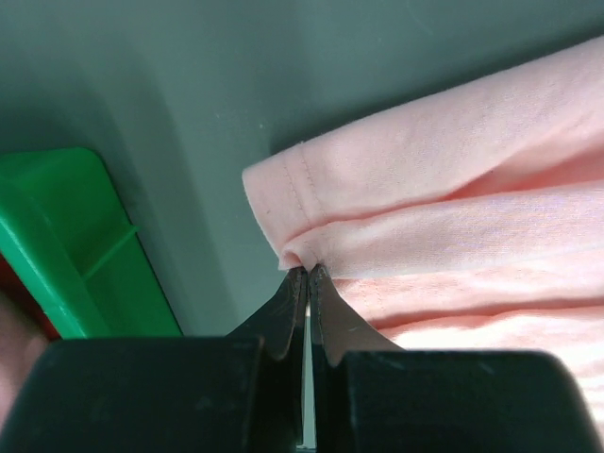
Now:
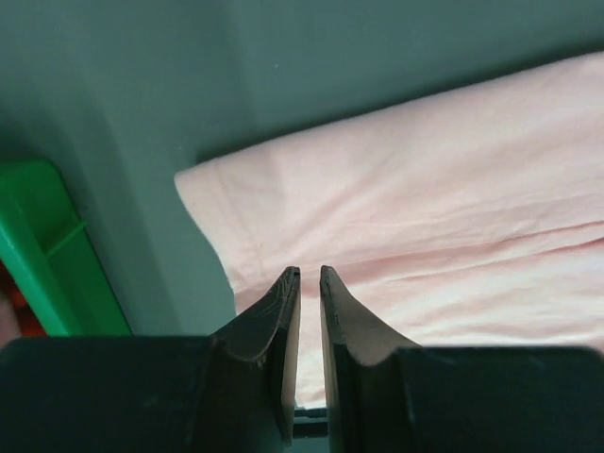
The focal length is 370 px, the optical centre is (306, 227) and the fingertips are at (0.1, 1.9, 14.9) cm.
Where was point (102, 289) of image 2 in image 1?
[157, 309]
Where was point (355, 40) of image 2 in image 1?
out of view
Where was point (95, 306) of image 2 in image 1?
[148, 332]
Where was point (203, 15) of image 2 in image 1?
out of view
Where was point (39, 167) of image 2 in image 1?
[77, 157]
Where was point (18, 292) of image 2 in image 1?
[49, 323]
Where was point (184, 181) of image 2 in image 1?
[252, 178]
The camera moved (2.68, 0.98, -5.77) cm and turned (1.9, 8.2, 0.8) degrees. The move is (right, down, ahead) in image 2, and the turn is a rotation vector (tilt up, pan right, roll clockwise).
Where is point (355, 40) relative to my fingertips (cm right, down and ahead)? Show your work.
Match in image 1: out of view, so can't triangulate
Depth ~ 16.6 cm
Right of the camera = (x - centre x) * depth / focal length = (355 - 306) * 16.6 / 370 = 2.2 cm
Down from the camera = (y - centre y) * depth / focal length = (40 - 227) * 16.6 / 370 = -8.4 cm
Offset = (right, down, depth) - fingertips = (2.2, -8.4, 16.6) - (0.1, 1.9, 14.9) = (2.1, -10.3, 1.7) cm
Would the fingertips close on that exact spot? no
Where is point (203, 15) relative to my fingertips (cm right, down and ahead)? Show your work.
Match in image 1: out of view, so can't triangulate
Depth ~ 16.5 cm
Right of the camera ~ -4.7 cm
Down from the camera ~ -9.6 cm
Offset = (right, down, depth) - fingertips = (-4.7, -9.6, 16.5) - (0.1, 1.9, 14.9) = (-4.8, -11.5, 1.6) cm
Would the fingertips close on that exact spot? no
